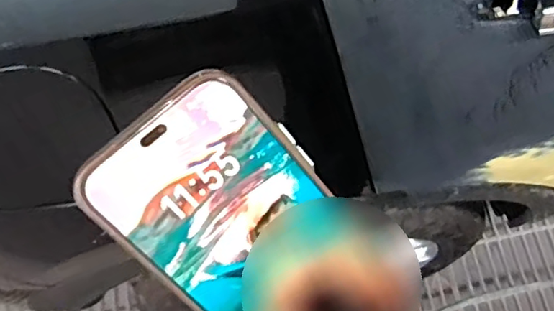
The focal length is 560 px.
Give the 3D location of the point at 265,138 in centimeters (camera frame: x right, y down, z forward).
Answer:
(-0.4, -0.7, 23.6)

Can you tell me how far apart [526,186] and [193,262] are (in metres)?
0.63

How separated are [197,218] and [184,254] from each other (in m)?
0.02

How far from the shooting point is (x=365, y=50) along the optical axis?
1.687 feet

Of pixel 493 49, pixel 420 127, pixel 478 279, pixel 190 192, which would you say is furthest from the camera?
pixel 478 279

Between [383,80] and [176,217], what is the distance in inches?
13.73

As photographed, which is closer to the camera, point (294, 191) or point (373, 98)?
point (294, 191)

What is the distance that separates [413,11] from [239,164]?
0.32 m

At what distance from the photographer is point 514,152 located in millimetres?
628

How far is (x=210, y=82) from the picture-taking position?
0.748 feet

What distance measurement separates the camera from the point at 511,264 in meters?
1.40

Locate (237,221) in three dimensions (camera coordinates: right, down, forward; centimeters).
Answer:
(-1.6, 2.8, 24.1)

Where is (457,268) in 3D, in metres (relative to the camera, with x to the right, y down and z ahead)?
(0.471, 0.298, 1.411)

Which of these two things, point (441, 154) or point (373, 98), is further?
point (441, 154)

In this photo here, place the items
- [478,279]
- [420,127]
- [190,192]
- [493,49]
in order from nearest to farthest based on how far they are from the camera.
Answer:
[190,192], [493,49], [420,127], [478,279]

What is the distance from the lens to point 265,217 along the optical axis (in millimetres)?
243

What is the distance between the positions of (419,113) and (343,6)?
0.15m

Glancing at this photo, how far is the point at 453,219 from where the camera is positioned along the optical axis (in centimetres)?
92.5

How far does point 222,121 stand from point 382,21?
1.011 feet

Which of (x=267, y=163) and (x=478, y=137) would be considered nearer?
(x=267, y=163)

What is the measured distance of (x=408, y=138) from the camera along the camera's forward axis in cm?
58.9

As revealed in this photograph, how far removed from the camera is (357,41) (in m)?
0.51

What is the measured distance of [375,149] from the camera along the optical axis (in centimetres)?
59.1
